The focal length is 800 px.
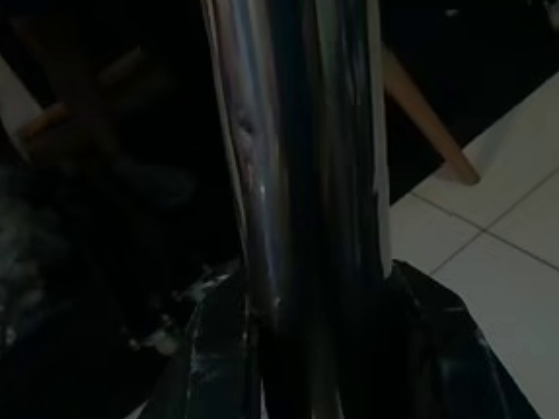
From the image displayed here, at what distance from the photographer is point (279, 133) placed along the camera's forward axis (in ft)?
0.26

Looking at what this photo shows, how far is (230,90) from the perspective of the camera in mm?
81

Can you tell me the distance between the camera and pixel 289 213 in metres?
0.08

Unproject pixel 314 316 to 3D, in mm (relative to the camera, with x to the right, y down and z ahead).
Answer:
(4, 12, 87)

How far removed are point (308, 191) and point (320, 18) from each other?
0.059 feet

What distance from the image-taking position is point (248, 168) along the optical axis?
0.276 ft

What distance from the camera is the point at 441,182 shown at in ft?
4.08

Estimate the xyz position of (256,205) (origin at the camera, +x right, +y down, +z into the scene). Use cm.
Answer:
(-0.2, 0.0, 8.5)

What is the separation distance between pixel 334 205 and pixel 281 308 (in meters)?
0.01

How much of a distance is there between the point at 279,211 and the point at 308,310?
1.2 cm

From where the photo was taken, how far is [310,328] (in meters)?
0.09

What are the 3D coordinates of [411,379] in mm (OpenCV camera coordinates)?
(14, 18, 85)

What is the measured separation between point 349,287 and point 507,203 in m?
1.10

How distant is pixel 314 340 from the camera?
88 mm

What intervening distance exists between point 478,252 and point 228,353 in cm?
104.8

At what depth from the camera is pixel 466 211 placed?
1.17 meters

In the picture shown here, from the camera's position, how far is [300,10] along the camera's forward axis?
0.240ft
